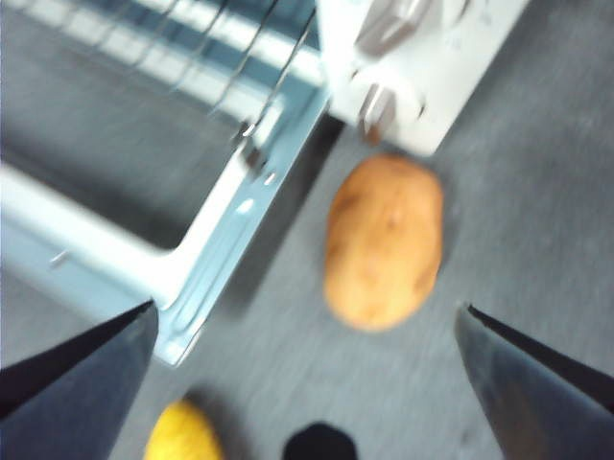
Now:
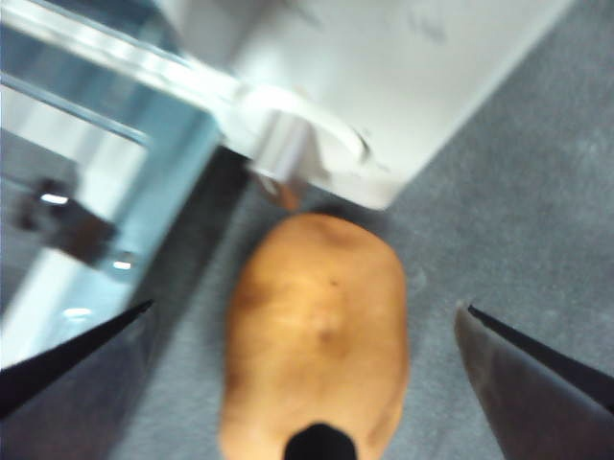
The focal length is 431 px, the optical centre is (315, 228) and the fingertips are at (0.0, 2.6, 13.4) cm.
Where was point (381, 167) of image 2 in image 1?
[431, 120]
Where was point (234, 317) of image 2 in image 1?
[335, 213]
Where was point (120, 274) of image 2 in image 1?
[268, 185]
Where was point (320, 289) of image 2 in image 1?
[389, 197]
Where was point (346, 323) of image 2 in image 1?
[404, 217]
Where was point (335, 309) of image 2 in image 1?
[398, 208]
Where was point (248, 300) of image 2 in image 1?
[345, 201]
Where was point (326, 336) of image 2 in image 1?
[391, 224]
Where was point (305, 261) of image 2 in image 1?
[380, 180]
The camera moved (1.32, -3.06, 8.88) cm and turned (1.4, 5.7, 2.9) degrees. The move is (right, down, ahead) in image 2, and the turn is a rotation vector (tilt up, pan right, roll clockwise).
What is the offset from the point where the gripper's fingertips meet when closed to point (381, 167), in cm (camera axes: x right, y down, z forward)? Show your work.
Same point in image 1: (431, 120)
Lens distortion: small
Corrected for the turn = (431, 120) rotated by (-1.4, -5.7, -2.9) degrees = (380, 129)
Disparity in y = 129 - 167 = -38 px
Pixels from centre = 129 - 228 = -99 px
Depth = (focal length * move down - pixels from centre * move ahead) / disparity = (431 * (-3.06) - (-99) * 8.88) / (-38) = (-1318.86 - (-879.12)) / (-38) = -439.74 / (-38) = 11.6 cm
Right of the camera = (x - centre x) * depth / focal length = (381 - 315) * 11.6 / 431 = 1.8 cm
Down from the camera = (y - centre y) * depth / focal length = (167 - 228) * 11.6 / 431 = -1.6 cm
Offset = (right, down, depth) - fingertips = (1.8, -1.6, 11.6) - (0.0, 2.6, 13.4) = (1.8, -4.2, -1.8) cm
Between the fingers? no
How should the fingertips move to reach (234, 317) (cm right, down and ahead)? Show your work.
Same point in image 1: (335, 213)
Lens distortion: small
Corrected for the turn = (335, 213) rotated by (-1.4, -5.7, -2.9) degrees = (292, 224)
Disparity in y = 224 - 317 = -93 px
Pixels from centre = 224 - 228 = -4 px
Depth = (focal length * move down - pixels from centre * move ahead) / disparity = (431 * (-3.06) - (-4) * 8.88) / (-93) = (-1318.86 - (-35.52)) / (-93) = -1283.34 / (-93) = 13.8 cm
Right of the camera = (x - centre x) * depth / focal length = (234 - 315) * 13.8 / 431 = -2.6 cm
Down from the camera = (y - centre y) * depth / focal length = (317 - 228) * 13.8 / 431 = 2.8 cm
Offset = (right, down, depth) - fingertips = (-2.6, 2.8, 13.8) - (0.0, 2.6, 13.4) = (-2.6, 0.2, 0.4) cm
Between the fingers? maybe
